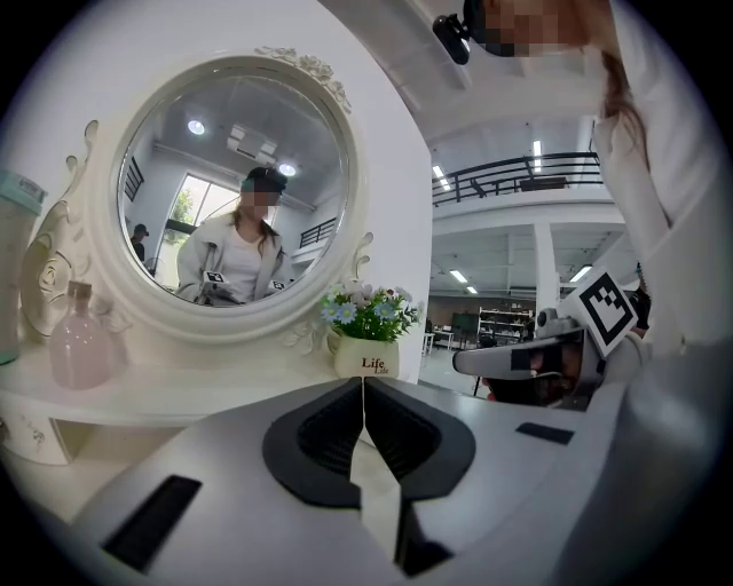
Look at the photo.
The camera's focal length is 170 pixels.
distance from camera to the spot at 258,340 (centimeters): 25.1
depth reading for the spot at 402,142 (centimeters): 61.2
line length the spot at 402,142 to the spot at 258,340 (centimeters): 89.5
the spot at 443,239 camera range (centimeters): 293.2
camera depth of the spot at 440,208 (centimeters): 264.0
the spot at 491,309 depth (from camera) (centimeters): 432.1
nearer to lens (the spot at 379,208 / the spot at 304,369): spot at 304,369
